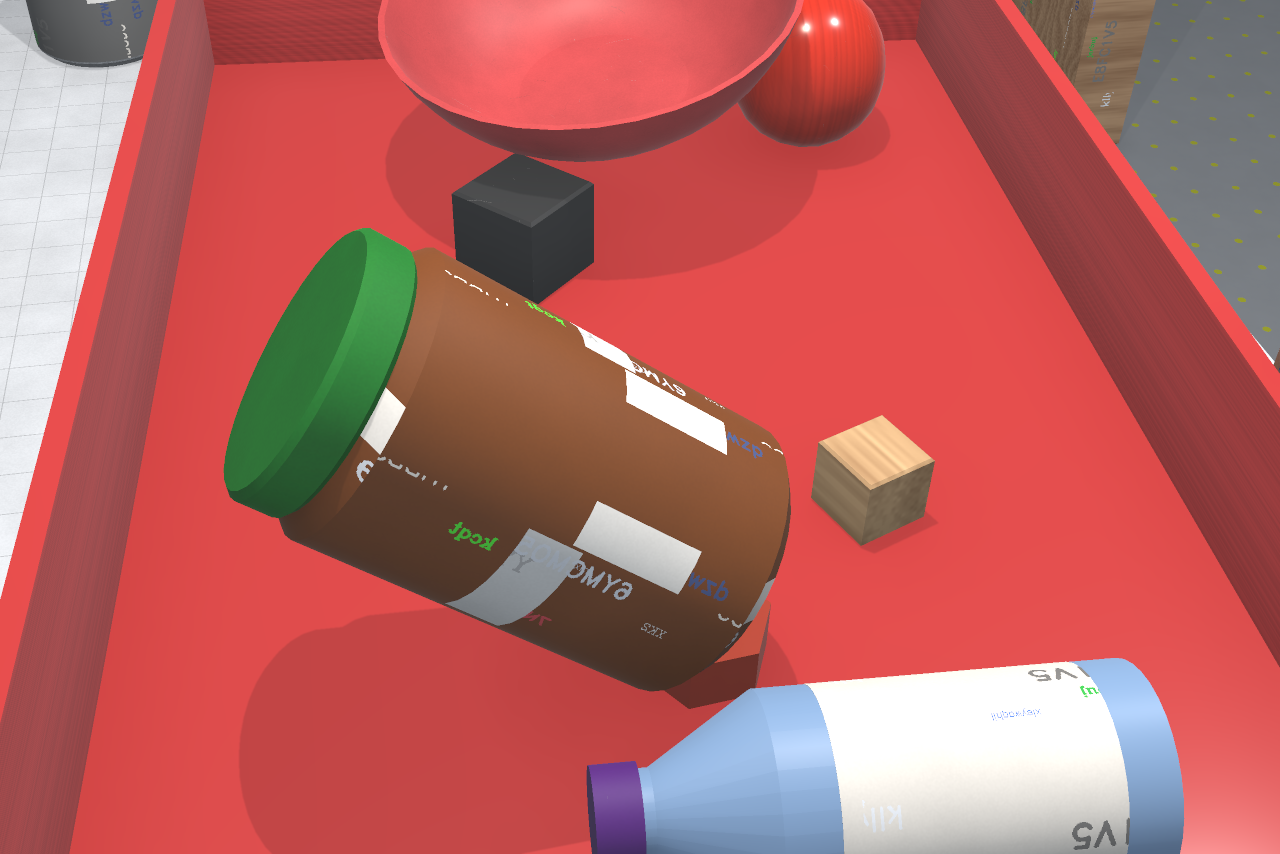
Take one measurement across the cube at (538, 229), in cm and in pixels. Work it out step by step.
Real span ≈ 6.7 cm
Edges: (461, 187), (593, 259)
Apparent span = √((593 − 461)² + (259 − 187)²) = 150 px
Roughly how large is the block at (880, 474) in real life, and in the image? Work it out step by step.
Real span ≈ 4.4 cm
Edges: (818, 504), (925, 453)
Apparent span = √((925 − 818)² + (504 − 453)²) = 119 px
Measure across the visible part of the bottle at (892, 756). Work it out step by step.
Real span ≈ 13.6 cm
Edges: (661, 756), (1177, 756)
Apparent span = 1177 − 661 = 516 px
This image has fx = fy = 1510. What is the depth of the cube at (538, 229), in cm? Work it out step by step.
Distance from the camera = focal length × real span / apparent span = 1510 × 6.7 / 150 = 67.4 cm
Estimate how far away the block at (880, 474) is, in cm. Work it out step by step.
Distance from the camera = focal length × real span / apparent span = 1510 × 4.4 / 119 = 55.8 cm
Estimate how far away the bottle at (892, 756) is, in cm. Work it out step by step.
Distance from the camera = focal length × real span / apparent span = 1510 × 13.6 / 516 = 39.8 cm
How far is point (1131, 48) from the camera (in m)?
1.881
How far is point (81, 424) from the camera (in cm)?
48.1
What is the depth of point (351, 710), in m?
0.478
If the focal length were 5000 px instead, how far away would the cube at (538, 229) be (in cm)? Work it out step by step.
Distance from the camera = focal length × real span / apparent span = 5000 × 6.7 / 150 = 223.3 cm
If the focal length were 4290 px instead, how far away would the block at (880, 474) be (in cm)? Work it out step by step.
Distance from the camera = focal length × real span / apparent span = 4290 × 4.4 / 119 = 158.6 cm
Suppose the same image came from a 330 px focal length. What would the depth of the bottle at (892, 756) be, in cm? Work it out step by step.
Distance from the camera = focal length × real span / apparent span = 330 × 13.6 / 516 = 8.7 cm
